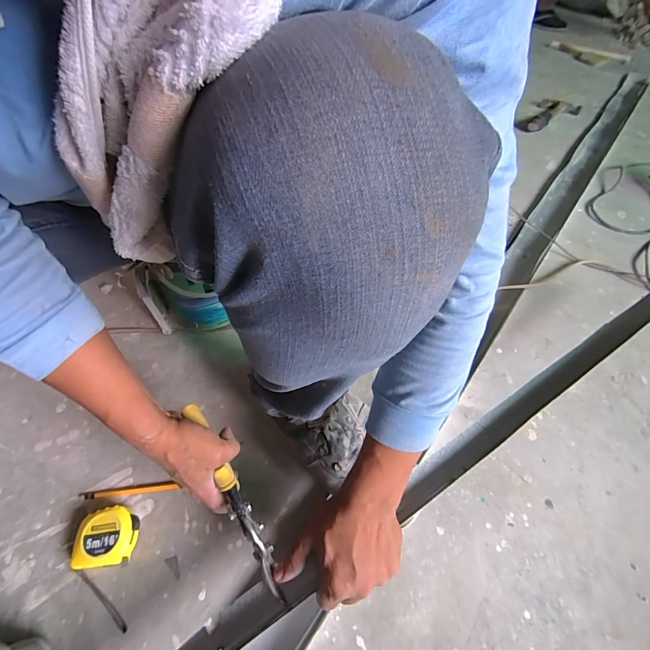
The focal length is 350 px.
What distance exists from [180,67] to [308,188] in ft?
0.239

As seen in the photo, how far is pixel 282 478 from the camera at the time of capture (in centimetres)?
52.2

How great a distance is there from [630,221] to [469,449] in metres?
0.882

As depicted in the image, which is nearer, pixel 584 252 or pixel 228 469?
pixel 228 469

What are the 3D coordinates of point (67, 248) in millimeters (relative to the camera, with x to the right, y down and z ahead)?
(-290, -87, 383)

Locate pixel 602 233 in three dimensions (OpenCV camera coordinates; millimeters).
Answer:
(691, -230, 892)

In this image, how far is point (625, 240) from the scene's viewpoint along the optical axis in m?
0.889

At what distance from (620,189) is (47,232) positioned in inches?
52.74

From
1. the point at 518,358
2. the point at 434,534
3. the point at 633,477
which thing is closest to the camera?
the point at 434,534

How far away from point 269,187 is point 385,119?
0.141 feet

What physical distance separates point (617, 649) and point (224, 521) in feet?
1.642

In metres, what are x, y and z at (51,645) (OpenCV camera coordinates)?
(-0.323, 0.377, 0.406)

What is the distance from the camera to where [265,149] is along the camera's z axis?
0.367ft

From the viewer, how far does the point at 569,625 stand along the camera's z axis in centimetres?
43.8

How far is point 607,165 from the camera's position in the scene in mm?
1081

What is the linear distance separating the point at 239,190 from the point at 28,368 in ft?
1.027

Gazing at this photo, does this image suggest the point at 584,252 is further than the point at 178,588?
Yes

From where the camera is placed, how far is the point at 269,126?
111mm

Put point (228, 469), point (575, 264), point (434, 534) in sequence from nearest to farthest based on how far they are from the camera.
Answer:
point (228, 469), point (434, 534), point (575, 264)

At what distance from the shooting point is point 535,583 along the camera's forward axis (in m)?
0.460

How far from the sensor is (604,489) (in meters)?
0.530

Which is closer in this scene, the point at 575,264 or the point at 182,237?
the point at 182,237

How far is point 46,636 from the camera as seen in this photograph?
408mm
